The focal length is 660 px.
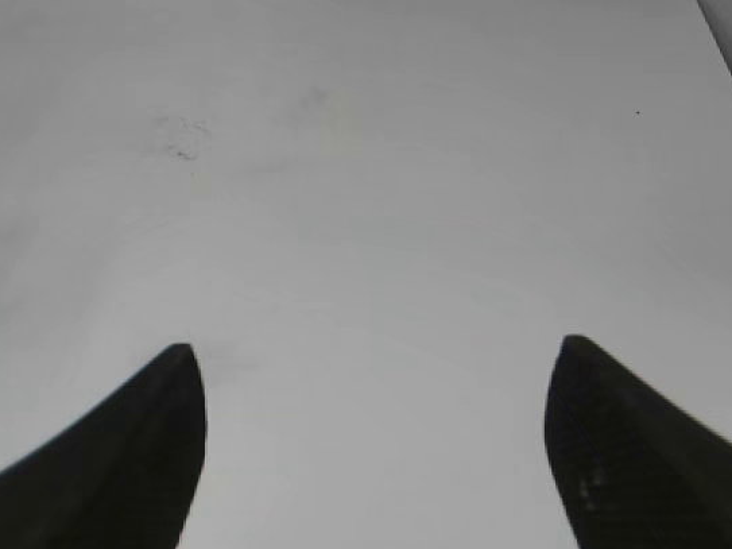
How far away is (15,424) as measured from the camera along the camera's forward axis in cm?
32.8

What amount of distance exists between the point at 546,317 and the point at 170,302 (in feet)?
0.68

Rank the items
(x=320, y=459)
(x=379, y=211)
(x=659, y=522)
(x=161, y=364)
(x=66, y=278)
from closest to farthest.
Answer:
(x=659, y=522), (x=161, y=364), (x=320, y=459), (x=66, y=278), (x=379, y=211)

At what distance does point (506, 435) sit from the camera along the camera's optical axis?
0.33 meters

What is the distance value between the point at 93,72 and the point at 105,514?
471 millimetres

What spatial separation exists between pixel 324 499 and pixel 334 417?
0.04m

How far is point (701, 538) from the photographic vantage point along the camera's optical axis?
0.07 meters

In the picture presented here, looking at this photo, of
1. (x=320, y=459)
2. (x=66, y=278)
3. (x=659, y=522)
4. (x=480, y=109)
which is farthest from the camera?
(x=480, y=109)

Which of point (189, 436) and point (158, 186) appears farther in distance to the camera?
point (158, 186)

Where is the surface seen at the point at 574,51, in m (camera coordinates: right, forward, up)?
(0.163, 0.509, 0.174)

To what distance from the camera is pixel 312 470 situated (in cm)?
31.7

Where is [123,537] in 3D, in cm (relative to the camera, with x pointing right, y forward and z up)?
(-3.1, 8.7, -3.3)

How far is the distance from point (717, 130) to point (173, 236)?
37.5 centimetres

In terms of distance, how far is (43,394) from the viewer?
33.7 cm

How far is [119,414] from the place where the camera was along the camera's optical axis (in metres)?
0.09

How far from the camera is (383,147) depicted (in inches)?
17.49

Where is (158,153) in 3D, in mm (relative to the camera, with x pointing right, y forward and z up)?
(-136, 438, 80)

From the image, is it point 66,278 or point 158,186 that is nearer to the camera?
point 66,278

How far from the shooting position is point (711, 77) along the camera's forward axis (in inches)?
19.36

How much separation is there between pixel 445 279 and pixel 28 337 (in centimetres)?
22.6

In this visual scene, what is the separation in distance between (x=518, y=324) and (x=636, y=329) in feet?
0.21

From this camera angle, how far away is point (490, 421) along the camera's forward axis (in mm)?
332
